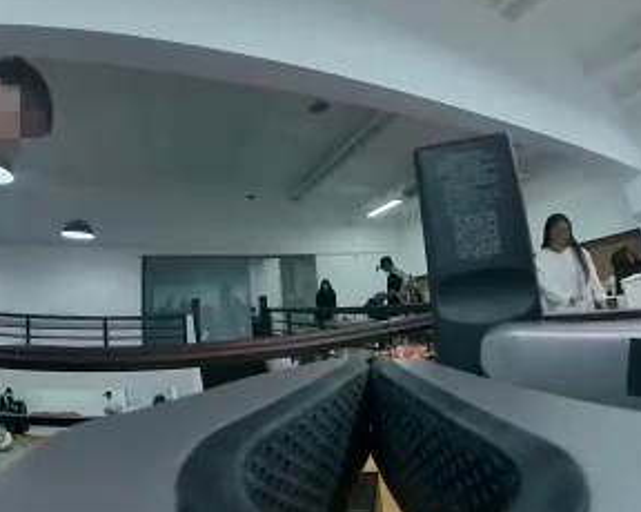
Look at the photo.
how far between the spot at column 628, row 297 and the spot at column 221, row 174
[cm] 582.7 cm.
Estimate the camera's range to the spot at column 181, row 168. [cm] 538.0 cm.
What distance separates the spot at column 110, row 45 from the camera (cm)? 119.5 cm.
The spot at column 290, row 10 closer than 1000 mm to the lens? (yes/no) No.
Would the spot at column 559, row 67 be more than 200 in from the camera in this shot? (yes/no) No.
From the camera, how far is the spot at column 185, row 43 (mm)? 1253 mm.
